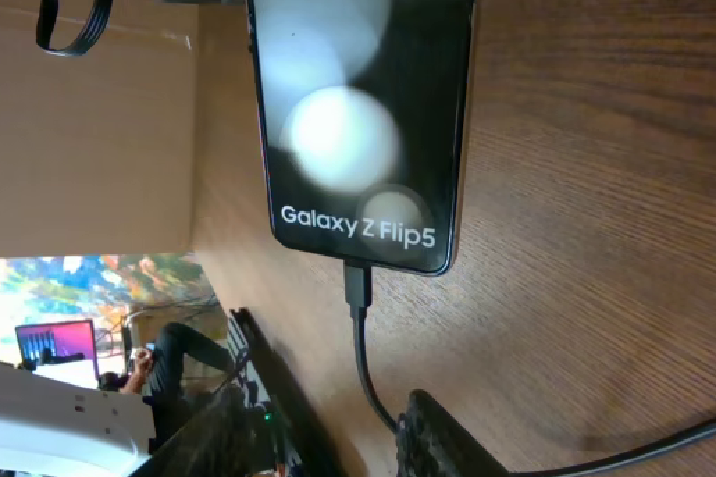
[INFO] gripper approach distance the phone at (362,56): 7 centimeters
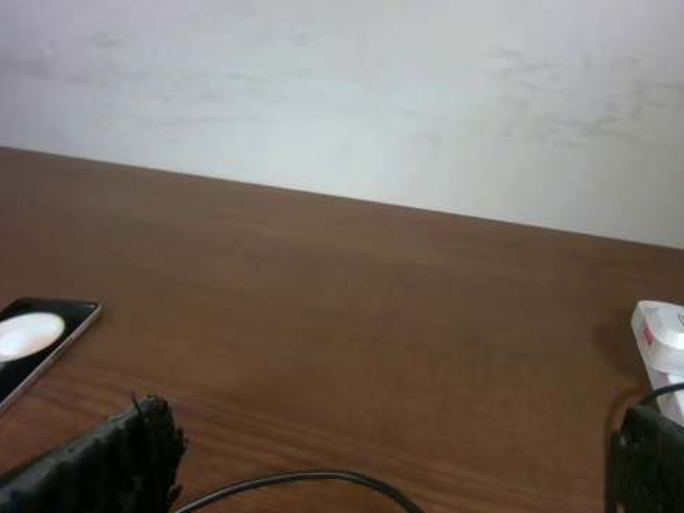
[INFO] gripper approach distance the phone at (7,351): 20 centimeters
